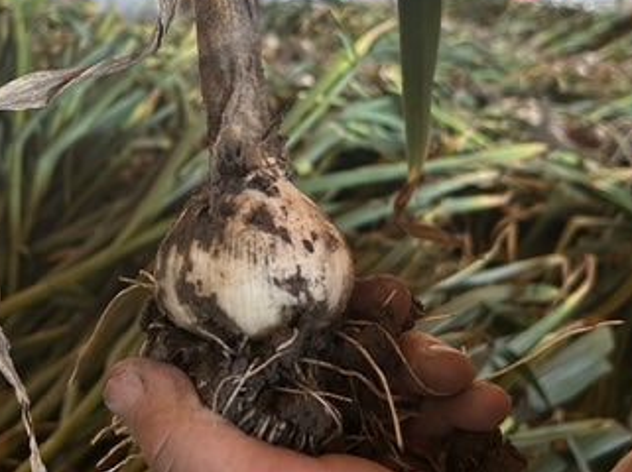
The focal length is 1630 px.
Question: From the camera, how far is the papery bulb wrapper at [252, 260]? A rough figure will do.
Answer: 47 centimeters or so.

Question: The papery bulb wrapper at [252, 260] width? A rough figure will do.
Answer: Roughly 6 centimeters.

